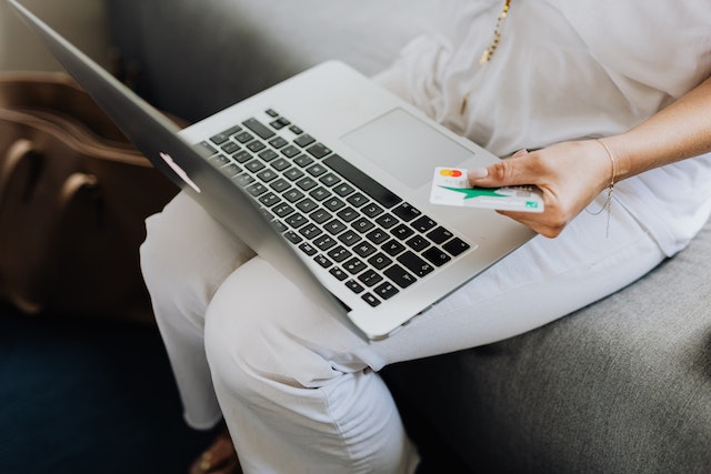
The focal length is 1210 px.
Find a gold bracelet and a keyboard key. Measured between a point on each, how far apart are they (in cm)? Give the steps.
Gold bracelet: at (609, 185), depth ≈ 94.5 cm
Keyboard key: at (362, 181), depth ≈ 98.1 cm
Offset across the image ≈ 19.2 cm
Depth offset = 98.1 - 94.5 = 3.6 cm
Distance = √(offset across the image² + depth offset²) = √(19.2² + 3.6²) = 19.5 cm
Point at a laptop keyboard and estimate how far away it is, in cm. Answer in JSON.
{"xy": [332, 208], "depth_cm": 96.2}
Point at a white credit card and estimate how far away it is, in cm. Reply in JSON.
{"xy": [481, 197], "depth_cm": 89.2}
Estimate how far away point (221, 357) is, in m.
0.971
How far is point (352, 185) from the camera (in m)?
0.979
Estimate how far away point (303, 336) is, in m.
0.945
